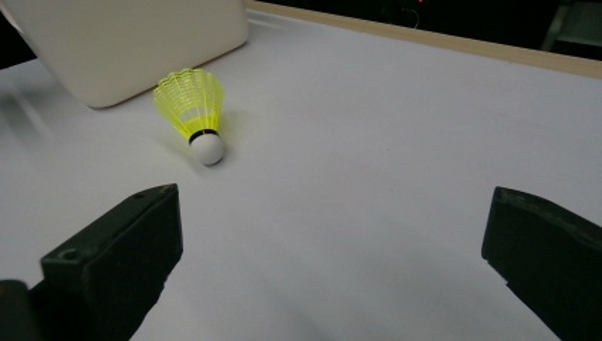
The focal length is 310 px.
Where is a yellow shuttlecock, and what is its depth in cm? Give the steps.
Location: (189, 91)
Edges: (178, 130), (223, 92)
Size in the image = sqrt((223 - 178)^2 + (130 - 92)^2) = 59 px
Actual size ≈ 5.6 cm
Depth = focal length * actual size / size in the image = 310 * 5.6 / 59 = 29.4 cm
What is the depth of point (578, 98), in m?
0.269
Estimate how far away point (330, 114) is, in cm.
29.9
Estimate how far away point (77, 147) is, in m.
0.309
